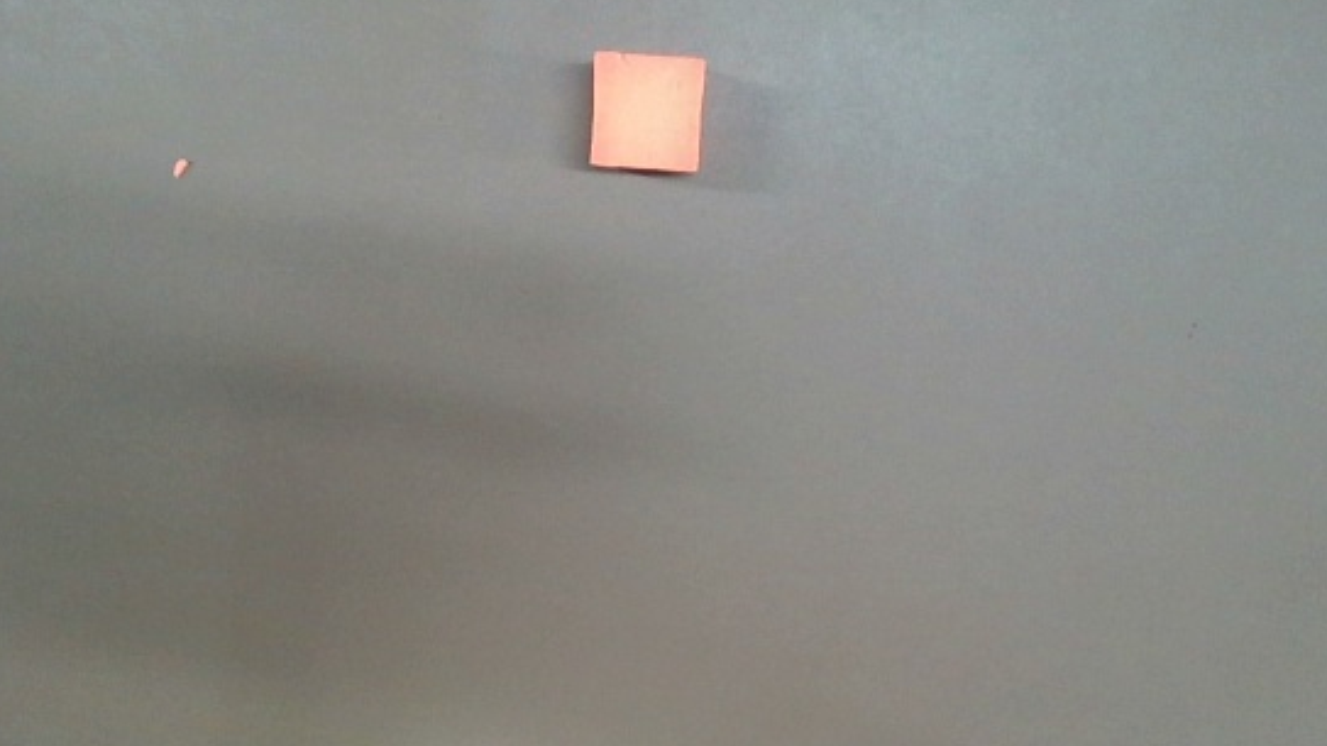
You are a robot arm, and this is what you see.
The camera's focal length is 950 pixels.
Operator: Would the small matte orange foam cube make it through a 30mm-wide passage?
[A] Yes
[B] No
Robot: [B]
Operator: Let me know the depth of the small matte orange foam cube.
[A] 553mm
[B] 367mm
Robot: [A]
